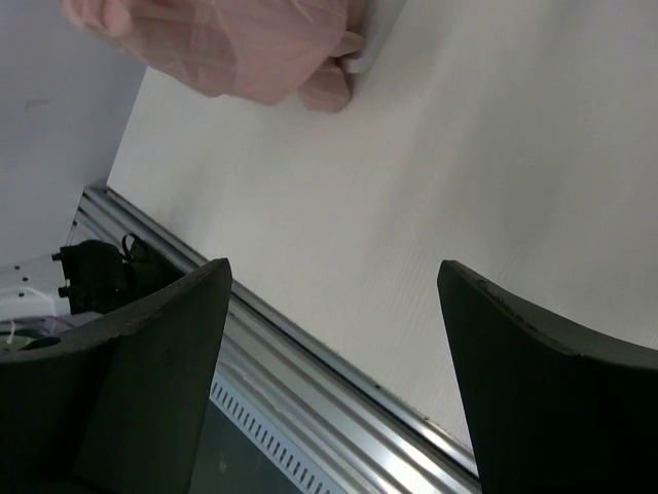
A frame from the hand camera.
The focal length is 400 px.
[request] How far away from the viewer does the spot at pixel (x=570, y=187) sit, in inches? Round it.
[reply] 14
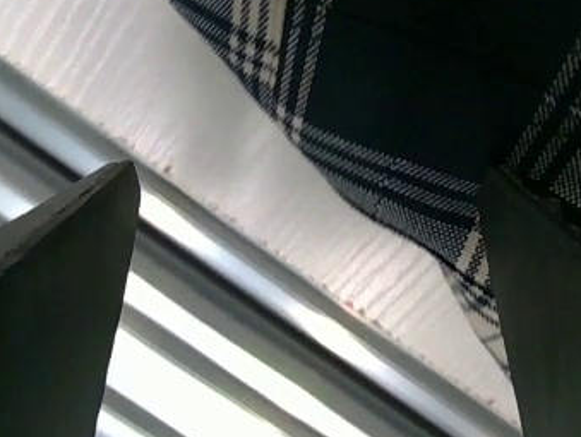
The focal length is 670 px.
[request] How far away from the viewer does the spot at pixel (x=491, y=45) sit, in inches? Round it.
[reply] 5
